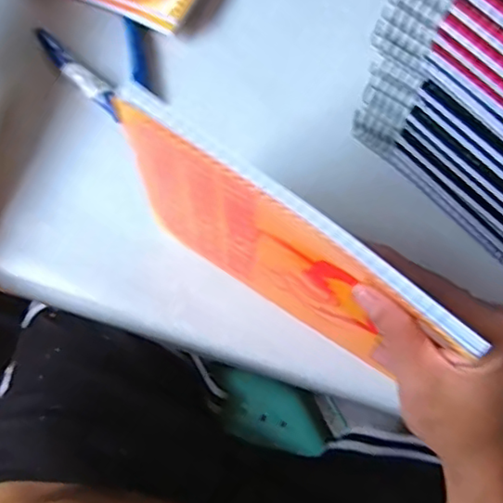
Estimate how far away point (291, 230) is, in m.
0.324
